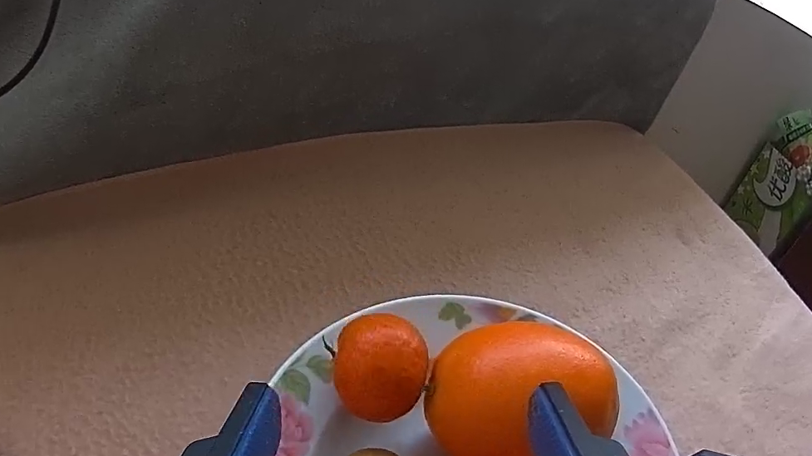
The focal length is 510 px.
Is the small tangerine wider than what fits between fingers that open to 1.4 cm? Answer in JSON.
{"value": true}
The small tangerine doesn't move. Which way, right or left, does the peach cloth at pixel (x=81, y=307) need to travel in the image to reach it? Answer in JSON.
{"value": "right"}
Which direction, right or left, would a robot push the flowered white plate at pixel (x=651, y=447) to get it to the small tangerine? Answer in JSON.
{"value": "left"}
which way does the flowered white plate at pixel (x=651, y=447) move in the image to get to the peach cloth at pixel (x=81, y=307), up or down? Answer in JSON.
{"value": "up"}
